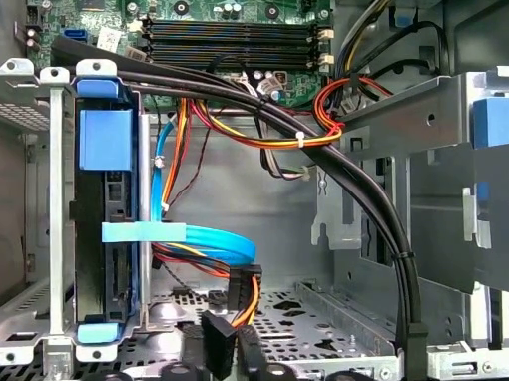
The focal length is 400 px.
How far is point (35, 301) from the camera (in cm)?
23.0
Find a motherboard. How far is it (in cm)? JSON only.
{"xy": [183, 4], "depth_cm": 31.5}
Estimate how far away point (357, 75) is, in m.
0.282
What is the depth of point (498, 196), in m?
0.162
